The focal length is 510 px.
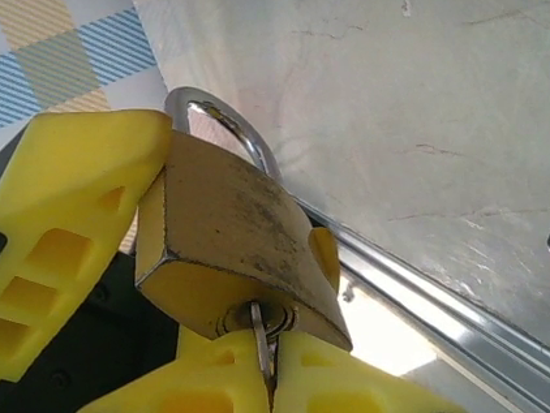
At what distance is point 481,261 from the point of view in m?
0.263

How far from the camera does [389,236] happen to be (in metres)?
0.338

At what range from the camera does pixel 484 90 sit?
8.08 inches

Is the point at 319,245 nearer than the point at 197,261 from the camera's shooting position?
No

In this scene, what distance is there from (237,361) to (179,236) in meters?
0.022

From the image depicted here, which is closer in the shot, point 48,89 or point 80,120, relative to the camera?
point 80,120

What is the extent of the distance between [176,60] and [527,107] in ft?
1.520

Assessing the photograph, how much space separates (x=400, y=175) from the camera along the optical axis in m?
0.290

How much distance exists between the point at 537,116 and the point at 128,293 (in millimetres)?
159

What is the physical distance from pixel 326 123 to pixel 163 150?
9.85 inches

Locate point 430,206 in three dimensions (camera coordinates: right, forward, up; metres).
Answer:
(0.084, 0.279, 0.000)

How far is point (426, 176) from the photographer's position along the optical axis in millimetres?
269

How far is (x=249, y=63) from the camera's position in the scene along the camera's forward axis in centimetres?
40.1

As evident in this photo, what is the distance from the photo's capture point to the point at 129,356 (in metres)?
0.158

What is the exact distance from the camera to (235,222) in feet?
0.321

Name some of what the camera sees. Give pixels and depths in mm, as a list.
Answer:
- key [262, 345]: 84 mm

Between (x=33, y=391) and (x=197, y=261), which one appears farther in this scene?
(x=33, y=391)

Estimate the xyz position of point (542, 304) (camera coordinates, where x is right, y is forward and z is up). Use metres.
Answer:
(0.122, 0.238, -0.044)
